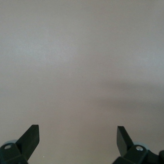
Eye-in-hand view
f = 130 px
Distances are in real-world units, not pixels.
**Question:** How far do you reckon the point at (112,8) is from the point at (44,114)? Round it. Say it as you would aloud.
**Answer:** fifty-seven centimetres

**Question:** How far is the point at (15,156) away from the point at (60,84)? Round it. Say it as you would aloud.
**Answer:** fifty-three centimetres

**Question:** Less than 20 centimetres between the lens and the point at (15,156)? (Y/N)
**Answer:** Y

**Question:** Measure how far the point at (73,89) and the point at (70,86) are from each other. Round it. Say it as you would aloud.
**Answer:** two centimetres

